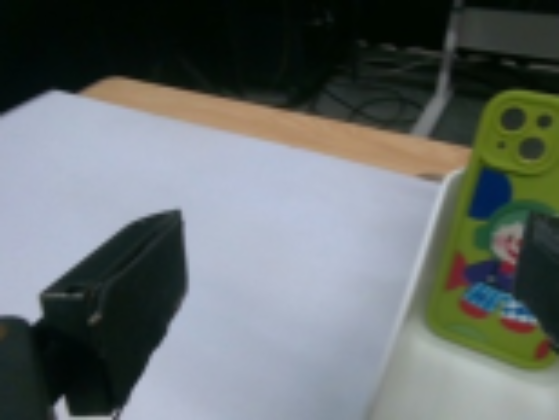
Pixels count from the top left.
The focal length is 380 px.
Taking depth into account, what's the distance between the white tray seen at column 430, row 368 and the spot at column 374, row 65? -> 78.5 inches
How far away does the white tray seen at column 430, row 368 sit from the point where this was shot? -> 8.8 inches
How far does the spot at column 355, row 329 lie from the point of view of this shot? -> 10.0 inches
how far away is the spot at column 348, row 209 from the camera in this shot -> 13.2 inches
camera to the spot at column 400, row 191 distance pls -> 13.6 inches
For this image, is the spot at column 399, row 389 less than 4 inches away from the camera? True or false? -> false
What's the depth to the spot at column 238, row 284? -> 11.5 inches
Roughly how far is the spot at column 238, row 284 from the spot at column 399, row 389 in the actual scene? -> 5.3 inches
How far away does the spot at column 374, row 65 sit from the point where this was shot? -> 77.7 inches
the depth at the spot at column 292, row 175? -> 14.9 inches
